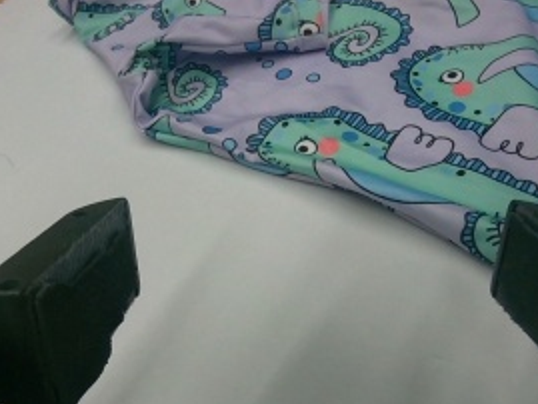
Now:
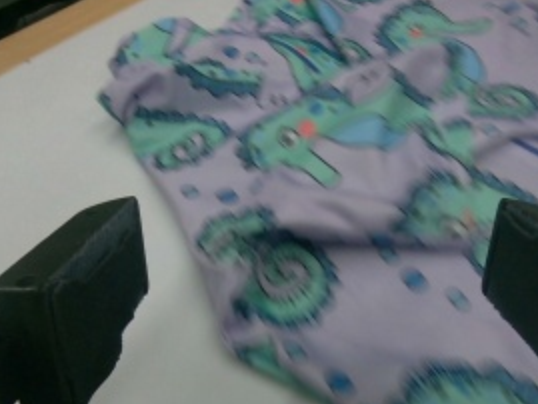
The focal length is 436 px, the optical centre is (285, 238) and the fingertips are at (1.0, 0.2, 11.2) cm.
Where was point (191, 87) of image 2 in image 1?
out of view
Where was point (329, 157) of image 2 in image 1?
[220, 2]
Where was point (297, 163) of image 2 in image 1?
[196, 12]
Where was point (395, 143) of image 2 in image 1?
out of view
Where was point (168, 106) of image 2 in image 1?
[104, 0]
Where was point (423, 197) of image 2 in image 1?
[283, 8]
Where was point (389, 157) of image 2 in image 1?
out of view
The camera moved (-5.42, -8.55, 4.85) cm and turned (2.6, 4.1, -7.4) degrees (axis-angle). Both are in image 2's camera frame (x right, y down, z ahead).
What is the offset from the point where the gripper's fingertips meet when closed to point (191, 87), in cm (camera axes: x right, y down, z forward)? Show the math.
Same point in image 1: out of view, so can't triangulate
Depth: about 22.4 cm
Right of the camera = (x - centre x) * depth / focal length = (191 - 285) * 22.4 / 436 = -4.8 cm
Down from the camera = (y - centre y) * depth / focal length = (87 - 238) * 22.4 / 436 = -7.8 cm
From the fingertips = (right, down, depth) - fingertips = (-4.8, -7.8, 22.4) - (1.0, 0.2, 11.2) = (-5.8, -8.0, 11.2) cm
Between the fingers? no
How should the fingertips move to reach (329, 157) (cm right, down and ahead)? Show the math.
Same point in image 1: (220, 2)
Lens distortion: small
With the camera's turn undone = (220, 2) rotated by (-2.6, -4.1, 7.4) degrees = (219, 16)
Disparity in y = 16 - 157 = -141 px
Pixels from centre = 16 - 238 = -222 px
Depth = (focal length * move down - pixels from centre * move ahead) / disparity = (436 * (-8.55) - (-222) * 4.85) / (-141) = (-3727.8 - (-1076.7)) / (-141) = -2651.1 / (-141) = 18.8 cm
Right of the camera = (x - centre x) * depth / focal length = (329 - 285) * 18.8 / 436 = 1.9 cm
Down from the camera = (y - centre y) * depth / focal length = (157 - 238) * 18.8 / 436 = -3.5 cm
From the fingertips = (right, down, depth) - fingertips = (1.9, -3.5, 18.8) - (1.0, 0.2, 11.2) = (0.9, -3.7, 7.6) cm
Between the fingers? no
